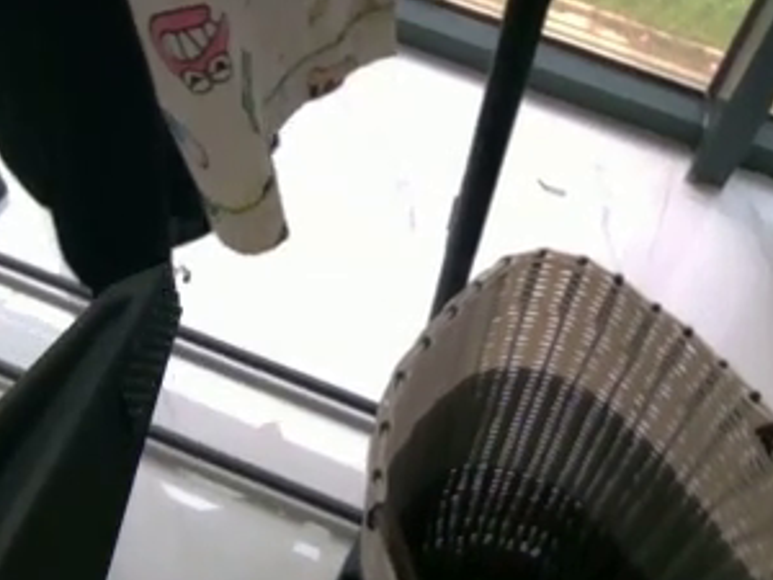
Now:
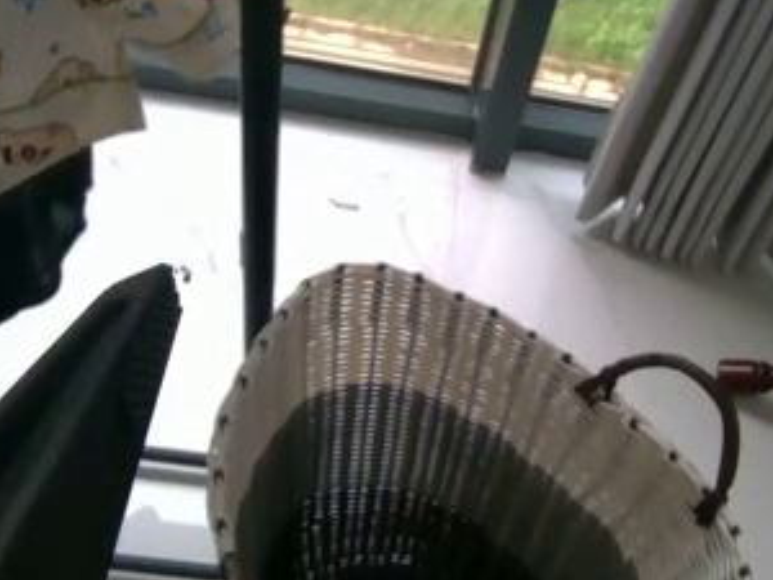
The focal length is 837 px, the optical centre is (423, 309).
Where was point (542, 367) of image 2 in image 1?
[725, 399]
